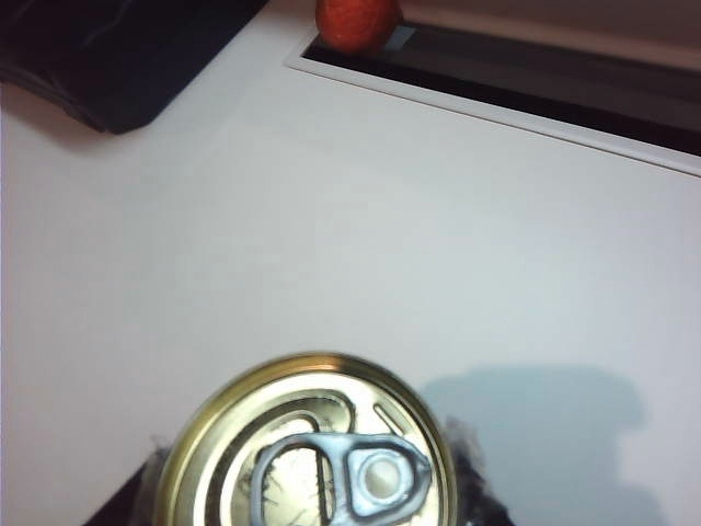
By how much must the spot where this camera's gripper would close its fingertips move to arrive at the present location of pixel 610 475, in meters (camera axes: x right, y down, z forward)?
(0.126, 0.062, 0.135)

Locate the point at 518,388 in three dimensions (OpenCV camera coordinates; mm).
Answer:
(85, 67, 263)

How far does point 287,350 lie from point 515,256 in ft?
0.502

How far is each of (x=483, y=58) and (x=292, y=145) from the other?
0.167 metres

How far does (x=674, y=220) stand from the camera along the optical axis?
0.282 m

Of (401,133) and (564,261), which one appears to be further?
(401,133)

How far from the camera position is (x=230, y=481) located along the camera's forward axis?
3.73 inches

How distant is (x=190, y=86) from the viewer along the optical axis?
20.04 inches

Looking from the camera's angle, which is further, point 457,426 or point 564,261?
point 564,261

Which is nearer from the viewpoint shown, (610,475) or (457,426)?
(610,475)

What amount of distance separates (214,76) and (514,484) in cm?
45.3

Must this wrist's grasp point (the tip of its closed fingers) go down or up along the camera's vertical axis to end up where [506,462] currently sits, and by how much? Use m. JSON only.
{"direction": "down", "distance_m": 0.062}

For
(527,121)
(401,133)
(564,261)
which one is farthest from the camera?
(401,133)

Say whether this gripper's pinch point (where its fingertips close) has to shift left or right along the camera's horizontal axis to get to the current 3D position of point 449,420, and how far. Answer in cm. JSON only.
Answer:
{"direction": "right", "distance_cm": 5.8}

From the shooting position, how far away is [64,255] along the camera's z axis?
0.436 metres

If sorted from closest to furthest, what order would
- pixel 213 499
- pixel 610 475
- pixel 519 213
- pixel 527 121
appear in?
pixel 213 499 < pixel 610 475 < pixel 519 213 < pixel 527 121

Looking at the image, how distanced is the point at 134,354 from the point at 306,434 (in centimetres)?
30.0

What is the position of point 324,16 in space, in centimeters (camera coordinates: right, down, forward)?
(-2.7, -20.4, 41.8)

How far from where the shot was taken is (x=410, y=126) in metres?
0.384

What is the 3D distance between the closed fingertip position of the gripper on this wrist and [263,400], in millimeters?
15

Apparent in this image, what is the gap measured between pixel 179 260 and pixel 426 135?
0.699 ft

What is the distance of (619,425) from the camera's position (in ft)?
0.788

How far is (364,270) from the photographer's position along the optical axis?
1.085ft

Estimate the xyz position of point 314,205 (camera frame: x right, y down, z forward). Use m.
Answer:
(-0.032, -0.042, 0.374)

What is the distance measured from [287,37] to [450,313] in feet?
1.143

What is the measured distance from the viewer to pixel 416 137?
0.376 m

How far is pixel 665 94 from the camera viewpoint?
32.5cm
